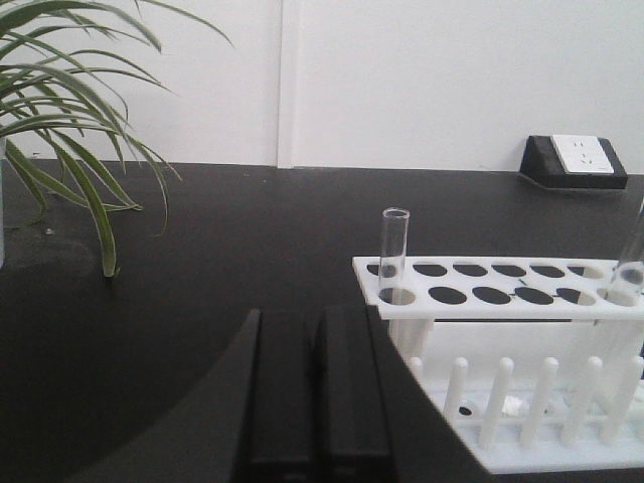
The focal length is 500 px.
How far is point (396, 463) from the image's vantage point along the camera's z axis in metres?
0.069

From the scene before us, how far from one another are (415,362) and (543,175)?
2.104 feet

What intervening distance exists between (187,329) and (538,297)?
269 mm

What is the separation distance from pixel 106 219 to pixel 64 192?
108mm

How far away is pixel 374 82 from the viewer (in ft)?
2.702

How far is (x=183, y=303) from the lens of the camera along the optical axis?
451 mm

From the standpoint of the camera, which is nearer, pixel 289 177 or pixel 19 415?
pixel 19 415

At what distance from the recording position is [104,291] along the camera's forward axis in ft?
1.514

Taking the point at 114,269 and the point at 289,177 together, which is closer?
the point at 114,269

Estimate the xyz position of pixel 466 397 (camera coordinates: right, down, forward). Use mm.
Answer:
(109, 125, 353)

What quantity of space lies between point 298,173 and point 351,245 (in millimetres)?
265

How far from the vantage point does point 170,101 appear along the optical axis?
0.795 metres

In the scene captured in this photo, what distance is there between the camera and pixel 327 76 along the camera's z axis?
0.810 meters

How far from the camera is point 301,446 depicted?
77mm

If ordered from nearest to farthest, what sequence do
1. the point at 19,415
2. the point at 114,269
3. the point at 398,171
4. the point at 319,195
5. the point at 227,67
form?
the point at 19,415, the point at 114,269, the point at 319,195, the point at 227,67, the point at 398,171

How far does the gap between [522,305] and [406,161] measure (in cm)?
59.8

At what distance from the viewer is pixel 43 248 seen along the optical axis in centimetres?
52.9

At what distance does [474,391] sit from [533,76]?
2.192ft

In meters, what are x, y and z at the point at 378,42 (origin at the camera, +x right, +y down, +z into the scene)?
(0.108, -0.284, 0.799)

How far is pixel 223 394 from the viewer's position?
8.2 cm

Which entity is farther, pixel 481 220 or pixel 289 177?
pixel 289 177

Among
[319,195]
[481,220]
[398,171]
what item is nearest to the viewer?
[481,220]

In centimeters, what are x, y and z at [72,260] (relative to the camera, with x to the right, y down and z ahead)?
(-24.2, 4.0, 51.0)
